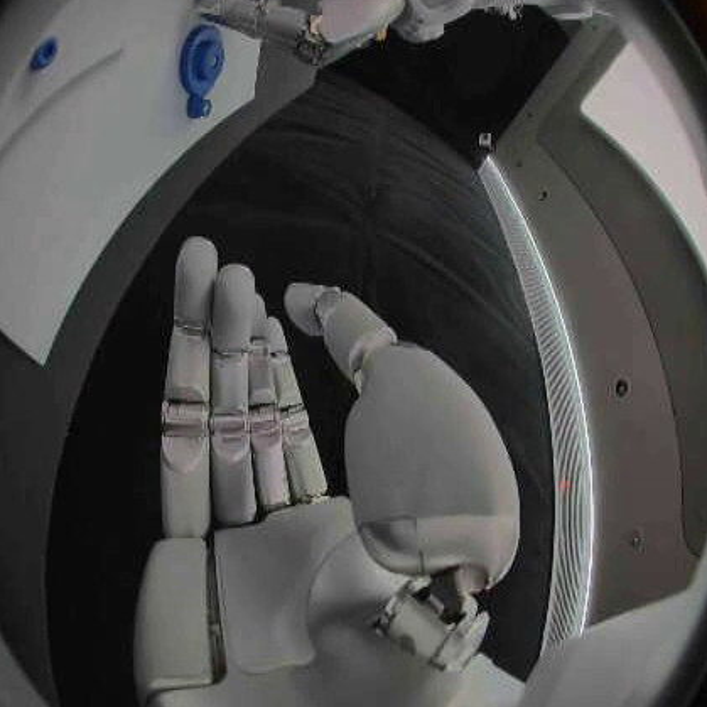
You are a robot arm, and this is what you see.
The 3D distance between the surface at [383, 191] and the surface at [432, 240] comes to 35 cm.
The distance from the camera to the surface at [331, 262] is 84 cm.
The photo places the surface at [513, 275] at a depth of 168 cm.
The range from the camera to the surface at [517, 247] is 183 cm.
